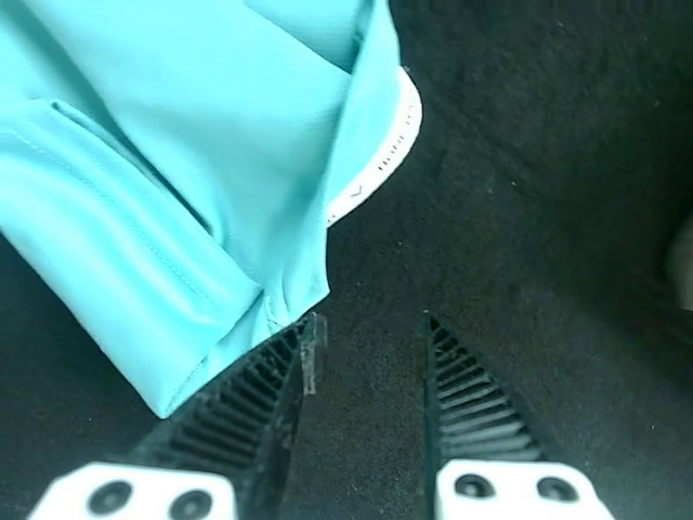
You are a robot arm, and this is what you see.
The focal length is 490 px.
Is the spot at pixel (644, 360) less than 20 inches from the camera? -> yes
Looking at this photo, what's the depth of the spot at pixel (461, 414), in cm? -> 9.3 centimetres
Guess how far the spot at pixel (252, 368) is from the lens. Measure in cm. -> 10.9 centimetres
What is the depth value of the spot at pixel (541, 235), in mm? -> 218 millimetres
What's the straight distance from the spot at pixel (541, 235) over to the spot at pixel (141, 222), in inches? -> 6.6 inches
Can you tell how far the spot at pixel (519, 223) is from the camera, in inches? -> 8.5 inches
